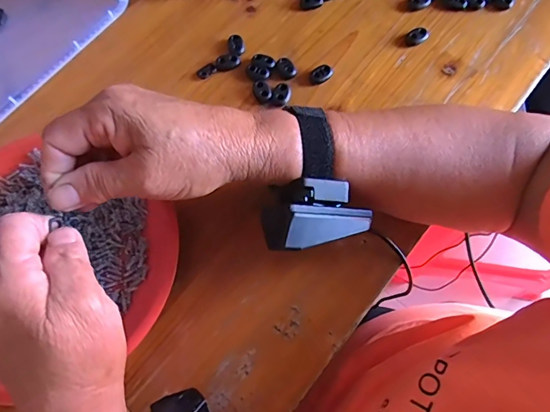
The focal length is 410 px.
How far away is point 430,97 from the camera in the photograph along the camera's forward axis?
14.70 inches

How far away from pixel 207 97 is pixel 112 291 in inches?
7.28

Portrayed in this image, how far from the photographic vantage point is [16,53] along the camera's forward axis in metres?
0.393

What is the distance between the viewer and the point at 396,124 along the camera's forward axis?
27.3 centimetres

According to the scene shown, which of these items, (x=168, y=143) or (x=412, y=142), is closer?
(x=168, y=143)

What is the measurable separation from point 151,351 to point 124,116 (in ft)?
0.566

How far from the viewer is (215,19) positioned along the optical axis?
1.320 ft

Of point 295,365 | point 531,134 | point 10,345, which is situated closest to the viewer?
point 10,345

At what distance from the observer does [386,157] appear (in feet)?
0.874

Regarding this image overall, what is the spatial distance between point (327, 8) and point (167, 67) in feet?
0.539

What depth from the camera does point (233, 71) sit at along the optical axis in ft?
1.244

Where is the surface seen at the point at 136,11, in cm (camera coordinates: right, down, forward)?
(-13.7, -19.2, 40.8)

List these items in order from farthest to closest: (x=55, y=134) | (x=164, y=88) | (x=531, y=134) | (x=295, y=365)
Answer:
1. (x=164, y=88)
2. (x=295, y=365)
3. (x=531, y=134)
4. (x=55, y=134)

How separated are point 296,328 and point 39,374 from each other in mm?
170

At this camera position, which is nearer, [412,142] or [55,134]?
[55,134]

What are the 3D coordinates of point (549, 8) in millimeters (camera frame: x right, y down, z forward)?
(266, -191, 401)

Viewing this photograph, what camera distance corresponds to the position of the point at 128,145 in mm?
234

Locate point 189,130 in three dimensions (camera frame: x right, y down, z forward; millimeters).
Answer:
(-48, -42, 233)

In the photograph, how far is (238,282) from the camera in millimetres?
320

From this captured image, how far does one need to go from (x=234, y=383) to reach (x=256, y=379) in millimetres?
16

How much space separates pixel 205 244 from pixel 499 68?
1.015 ft

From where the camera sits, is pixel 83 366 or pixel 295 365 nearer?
pixel 83 366

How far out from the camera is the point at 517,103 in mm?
375
